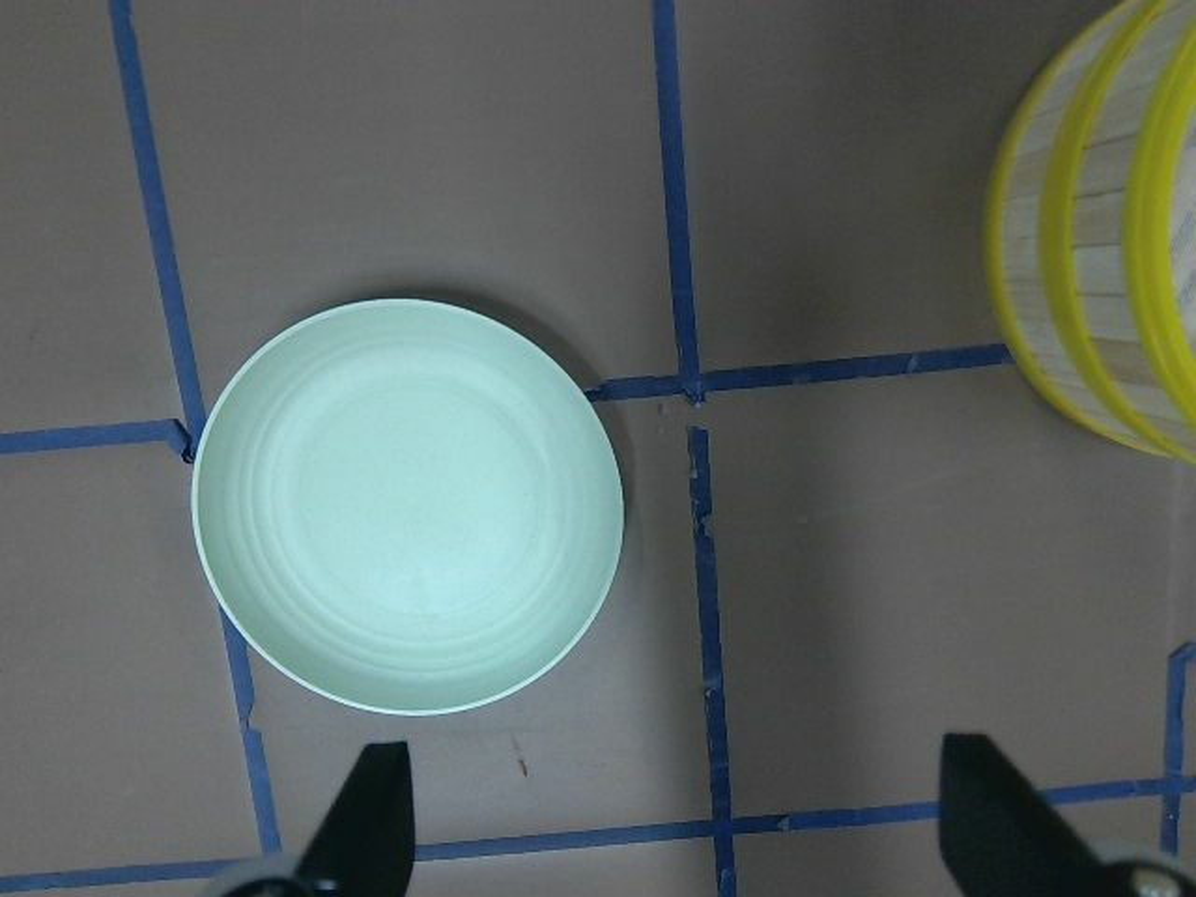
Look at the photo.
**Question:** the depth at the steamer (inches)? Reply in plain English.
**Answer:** From the lens, the steamer is about 12.3 inches away.

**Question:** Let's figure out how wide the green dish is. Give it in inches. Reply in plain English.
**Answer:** The green dish is approximately 7.9 inches in width.

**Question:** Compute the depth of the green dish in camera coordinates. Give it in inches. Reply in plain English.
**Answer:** From where the picture was taken, the green dish is about 16.9 inches away.

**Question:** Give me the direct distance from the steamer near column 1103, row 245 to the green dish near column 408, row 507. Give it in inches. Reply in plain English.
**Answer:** The green dish lies at a distance from the steamer of about 12.5 inches.

